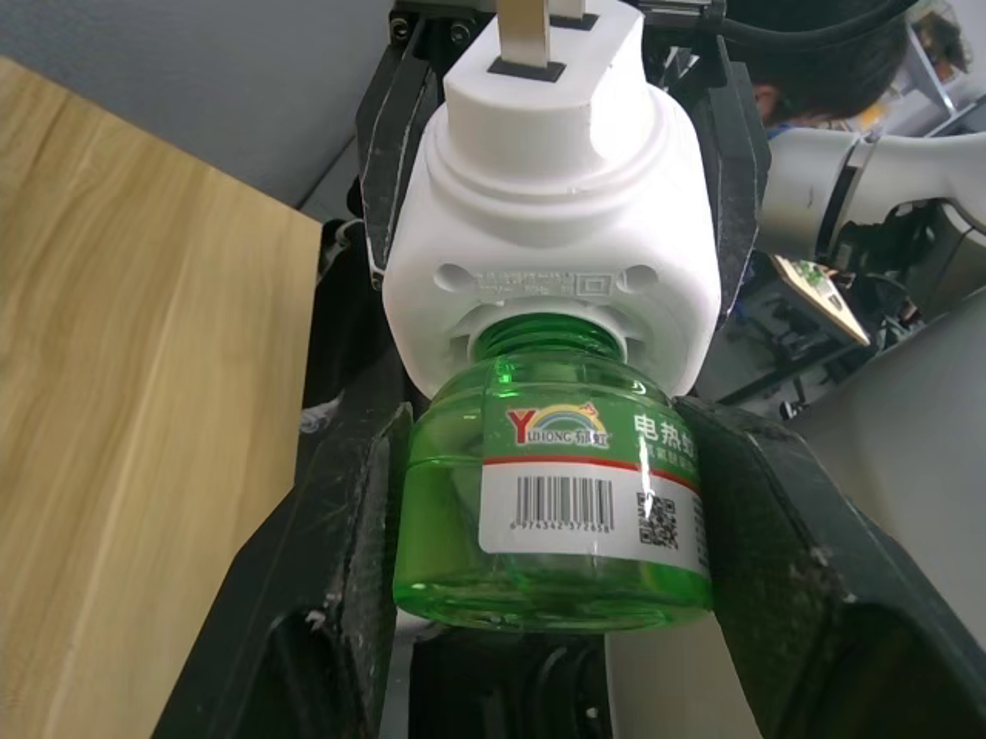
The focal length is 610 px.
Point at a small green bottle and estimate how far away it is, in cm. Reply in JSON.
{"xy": [552, 507], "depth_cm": 6.8}
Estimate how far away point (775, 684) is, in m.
0.065
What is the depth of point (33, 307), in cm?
34.0
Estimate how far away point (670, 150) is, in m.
0.090
